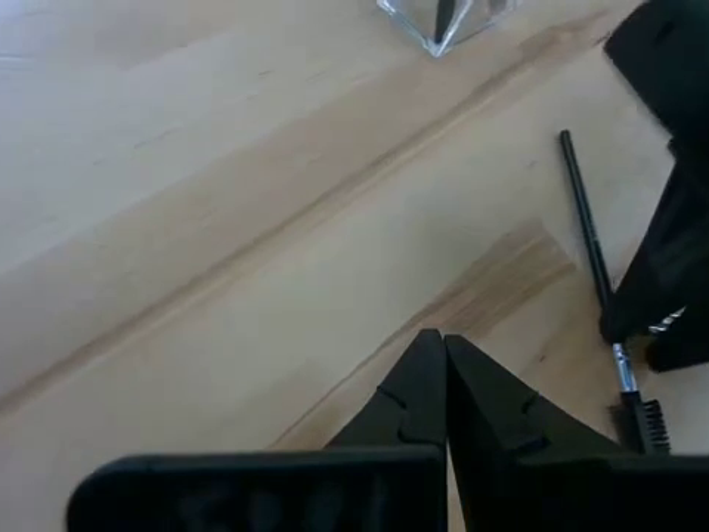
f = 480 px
what depth is the surface at <115, 297> at
[inches] Leave out the unit. -> 6.0
Guess how far the surface at <160, 219> is from the lens. [inches] Leave out the unit. -> 6.5
What is the depth value of the surface at <641, 238>? [inches] Leave out the unit. -> 8.8
Could you tell me how far apart the surface at <112, 285> and the surface at <641, 238> really are? [inches] Leave out the unit. -> 9.0
The surface at <6, 182> is how far from the camera? [inches] Leave out the unit. -> 6.1
